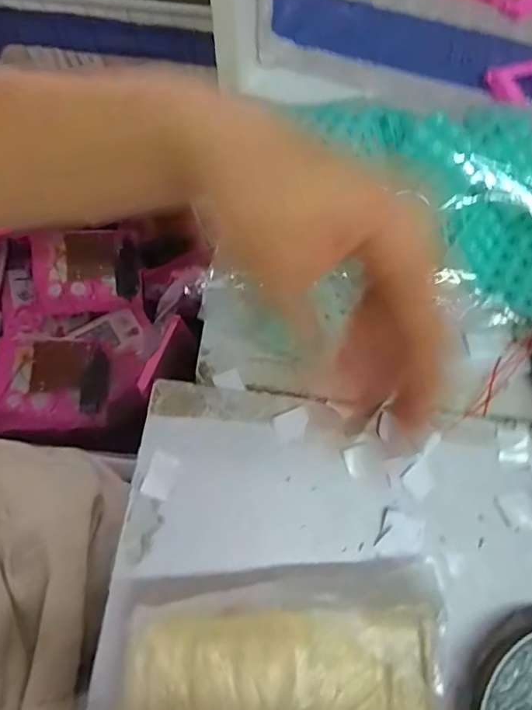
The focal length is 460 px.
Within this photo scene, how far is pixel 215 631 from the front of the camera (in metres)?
0.302

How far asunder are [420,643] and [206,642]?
0.128 metres

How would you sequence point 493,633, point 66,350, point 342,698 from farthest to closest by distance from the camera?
point 66,350 > point 493,633 > point 342,698

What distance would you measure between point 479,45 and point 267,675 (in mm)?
571

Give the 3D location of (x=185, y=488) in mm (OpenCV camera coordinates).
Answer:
(-58, 91, 349)

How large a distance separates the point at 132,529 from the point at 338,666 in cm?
15.5

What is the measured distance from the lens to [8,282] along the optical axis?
0.753 meters

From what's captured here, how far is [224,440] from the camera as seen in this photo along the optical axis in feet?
1.171

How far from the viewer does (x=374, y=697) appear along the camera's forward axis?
297mm

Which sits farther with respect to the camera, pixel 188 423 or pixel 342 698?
pixel 188 423

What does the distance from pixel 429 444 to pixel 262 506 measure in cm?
13.0

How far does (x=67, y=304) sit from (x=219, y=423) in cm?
51.0

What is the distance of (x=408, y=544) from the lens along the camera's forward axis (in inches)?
13.30

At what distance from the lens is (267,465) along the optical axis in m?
0.355

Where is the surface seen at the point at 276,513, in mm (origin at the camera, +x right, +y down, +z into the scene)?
(8, 108, 348)

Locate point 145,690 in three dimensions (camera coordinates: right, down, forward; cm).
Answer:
(-6.8, 18.5, 29.3)

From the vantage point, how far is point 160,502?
1.125ft

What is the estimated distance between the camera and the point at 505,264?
1.170 feet

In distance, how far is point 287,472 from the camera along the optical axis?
35.2 cm

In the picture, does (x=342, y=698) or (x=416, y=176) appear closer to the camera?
(x=342, y=698)

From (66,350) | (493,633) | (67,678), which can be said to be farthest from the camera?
(66,350)

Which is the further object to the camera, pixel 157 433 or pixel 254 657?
pixel 157 433

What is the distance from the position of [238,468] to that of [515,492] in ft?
0.660
